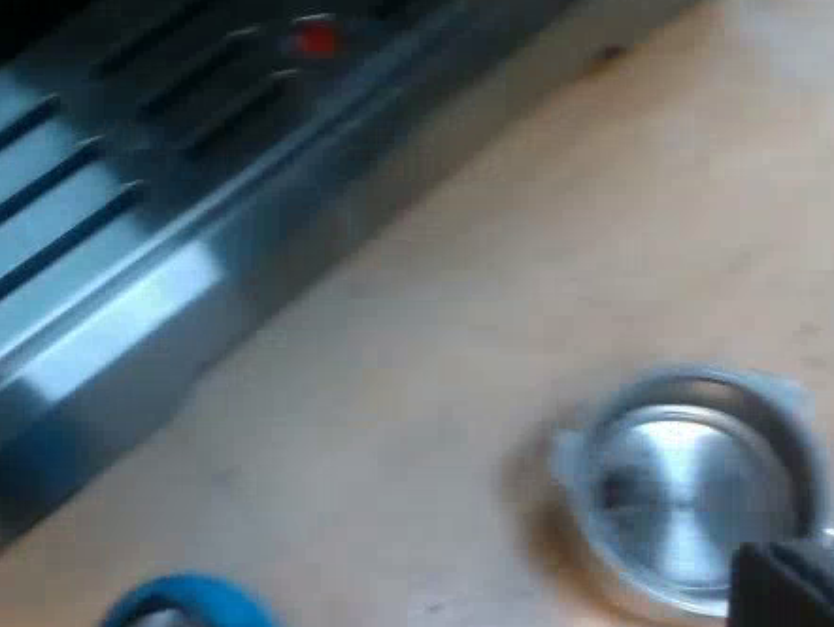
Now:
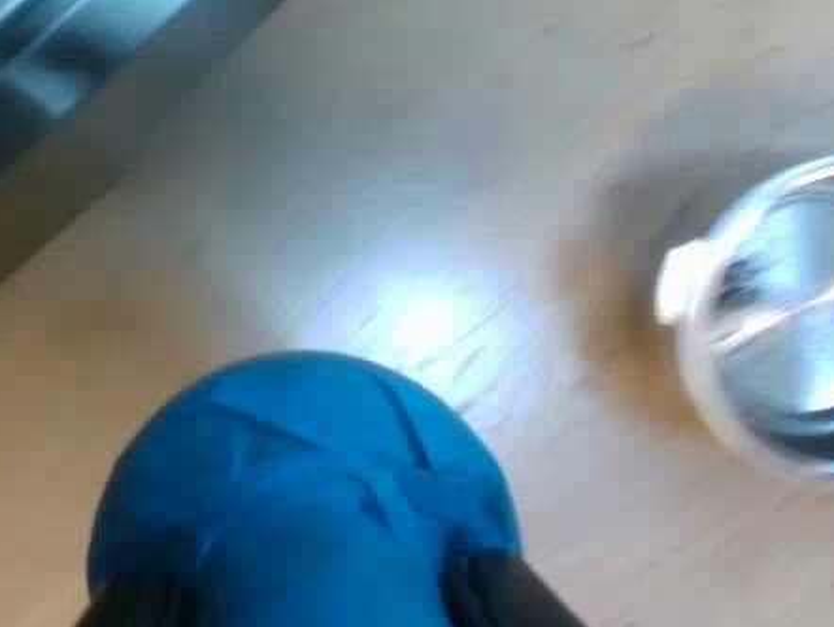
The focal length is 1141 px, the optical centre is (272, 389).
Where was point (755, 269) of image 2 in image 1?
[629, 479]
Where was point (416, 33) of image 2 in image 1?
[381, 342]
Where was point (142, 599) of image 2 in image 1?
on the gripper
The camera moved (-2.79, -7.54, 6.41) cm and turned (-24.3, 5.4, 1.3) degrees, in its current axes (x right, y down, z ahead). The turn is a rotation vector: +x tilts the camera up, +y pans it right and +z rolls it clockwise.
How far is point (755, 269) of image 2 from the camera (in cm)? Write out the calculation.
In image 1: (629, 479)
Lens distortion: small
With the camera's turn undone = (629, 479) rotated by (24.3, -5.4, -1.3) degrees = (526, -25)
Shift in y = -25 - 269 = -294 px
Pixels from centre = -25 - 389 = -414 px
Depth = (focal length * move down - pixels from centre * move ahead) / shift = (1141 * (-7.54) - (-414) * 6.41) / (-294) = (-8603.14 - (-2653.74)) / (-294) = -5949.4 / (-294) = 20.2 cm
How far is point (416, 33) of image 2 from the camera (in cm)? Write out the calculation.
In image 1: (381, 342)
Lens distortion: small
With the camera's turn undone = (381, 342) rotated by (24.3, -5.4, -1.3) degrees = (271, -184)
Shift in y = -184 - 33 = -217 px
Pixels from centre = -184 - 389 = -573 px
Depth = (focal length * move down - pixels from centre * move ahead) / shift = (1141 * (-7.54) - (-573) * 6.41) / (-217) = (-8603.14 - (-3672.93)) / (-217) = -4930.21 / (-217) = 22.7 cm
